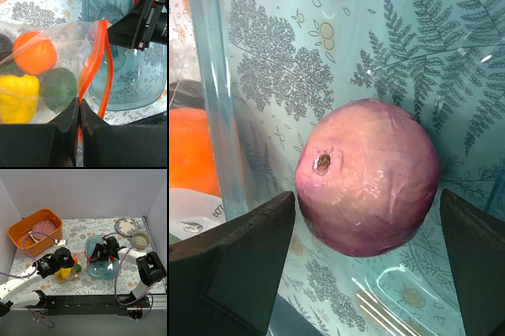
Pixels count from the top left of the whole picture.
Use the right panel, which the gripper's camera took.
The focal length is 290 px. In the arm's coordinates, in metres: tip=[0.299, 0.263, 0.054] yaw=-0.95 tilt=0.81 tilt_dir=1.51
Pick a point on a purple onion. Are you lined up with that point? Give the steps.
Purple onion: at (368, 175)
Going straight down, the gripper lands at: (367, 197)
Offset right in the picture: about 0.018 m
Offset up in the picture: about 0.025 m
Picture right, in the arm's axes = (cos(yaw), sin(yaw)) = (cos(-0.95), sin(-0.95)) = (0.582, -0.813)
Picture up, in the arm's axes = (-sin(yaw), cos(yaw)) = (0.813, 0.582)
Move = offset right * picture right + offset up * picture up = 0.018 * (0.582, -0.813) + 0.025 * (0.813, 0.582) = (0.031, 0.000) m
Goal = tip + move = (0.299, 0.263) + (0.031, 0.000) = (0.330, 0.263) m
Distance to move = sqrt(0.031^2 + 0.000^2) = 0.031 m
Lined up (within 0.02 m)? 0.031 >= 0.02, so no
